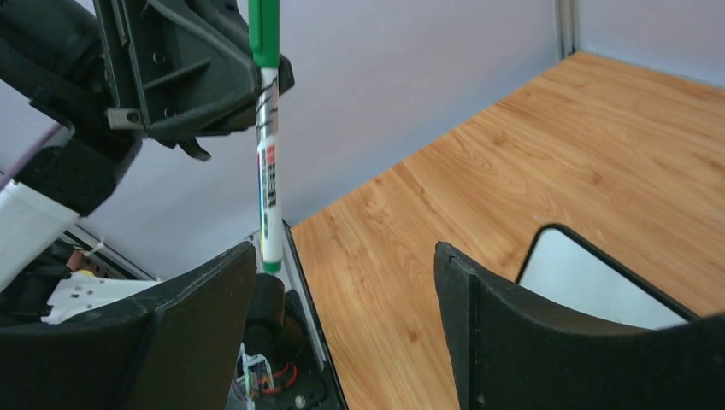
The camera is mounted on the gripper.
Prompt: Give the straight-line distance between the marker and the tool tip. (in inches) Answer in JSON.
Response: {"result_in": 2.7}

